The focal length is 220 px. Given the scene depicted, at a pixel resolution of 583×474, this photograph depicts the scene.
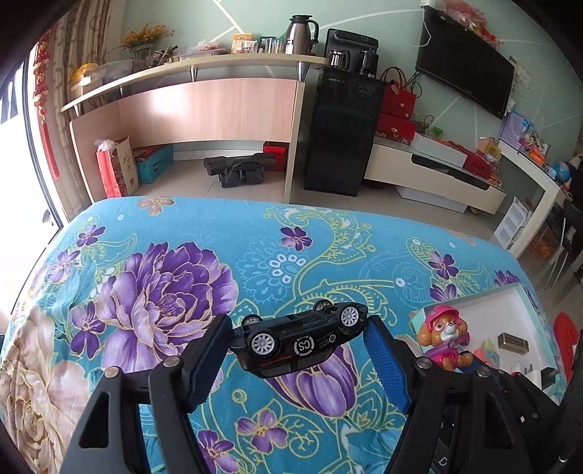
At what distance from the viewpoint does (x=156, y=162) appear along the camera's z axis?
3.919ft

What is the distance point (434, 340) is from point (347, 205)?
1.136 meters

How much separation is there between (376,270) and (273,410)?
0.216m

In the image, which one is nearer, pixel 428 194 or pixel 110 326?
pixel 110 326

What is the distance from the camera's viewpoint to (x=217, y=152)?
4.614 ft

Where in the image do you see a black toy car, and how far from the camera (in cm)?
(301,341), 9.4 cm

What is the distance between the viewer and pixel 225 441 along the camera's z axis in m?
0.138

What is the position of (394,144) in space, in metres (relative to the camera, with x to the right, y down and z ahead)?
(0.590, -0.671, 1.125)

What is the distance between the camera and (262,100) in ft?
3.326

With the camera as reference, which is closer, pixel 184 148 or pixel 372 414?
pixel 372 414

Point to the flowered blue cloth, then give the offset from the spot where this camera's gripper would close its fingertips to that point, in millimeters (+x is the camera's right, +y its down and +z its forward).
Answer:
[164,277], offset (-165, -9, 116)

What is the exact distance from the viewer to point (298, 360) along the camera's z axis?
9.5 centimetres

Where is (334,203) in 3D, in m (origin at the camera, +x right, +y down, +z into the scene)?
(0.217, -0.300, 1.210)

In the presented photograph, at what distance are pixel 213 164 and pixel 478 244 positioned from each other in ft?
3.949

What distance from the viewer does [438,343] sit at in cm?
14.5

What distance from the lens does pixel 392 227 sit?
1.176 feet

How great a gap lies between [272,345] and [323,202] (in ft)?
3.834

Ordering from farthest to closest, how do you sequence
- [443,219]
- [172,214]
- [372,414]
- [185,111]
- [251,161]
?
1. [443,219]
2. [185,111]
3. [251,161]
4. [172,214]
5. [372,414]

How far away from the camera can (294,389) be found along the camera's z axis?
7.27 inches
